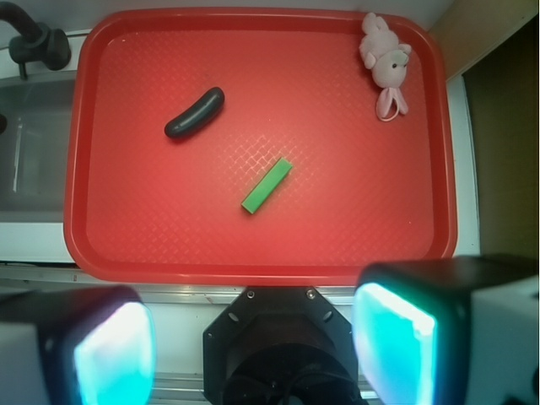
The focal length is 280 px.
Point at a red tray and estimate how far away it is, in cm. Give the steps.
Position in the image: (156, 214)
Edge pixels: (70, 143), (451, 151)
Span in pixels = sqrt((451 - 70)^2 + (151 - 143)^2) = 381 px
True span ≈ 37.8 cm
Distance = focal length * true span / span in pixels = 280 * 37.8 / 381 = 27.8 cm
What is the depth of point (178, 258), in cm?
26.9
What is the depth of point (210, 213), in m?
0.273
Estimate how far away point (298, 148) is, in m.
0.280
